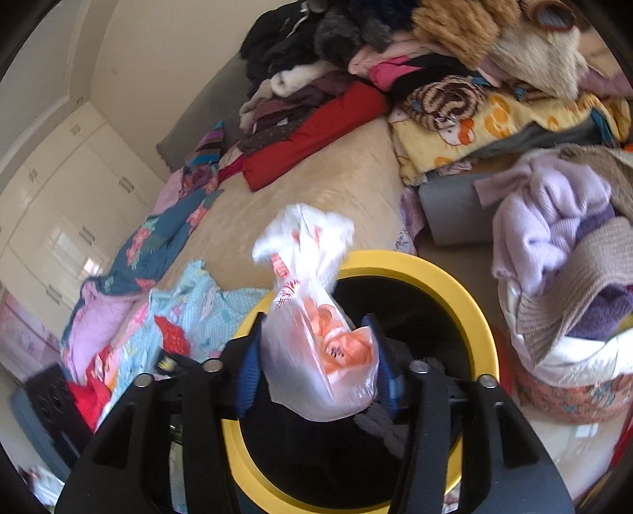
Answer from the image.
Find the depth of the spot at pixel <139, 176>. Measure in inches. 93.7
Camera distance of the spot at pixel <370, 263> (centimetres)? 24.1
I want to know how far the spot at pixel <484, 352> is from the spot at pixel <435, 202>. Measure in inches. 21.4
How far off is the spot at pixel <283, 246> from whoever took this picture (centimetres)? 16.9
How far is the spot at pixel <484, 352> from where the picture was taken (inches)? 5.1
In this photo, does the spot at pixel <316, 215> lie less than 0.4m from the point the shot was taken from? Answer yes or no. Yes
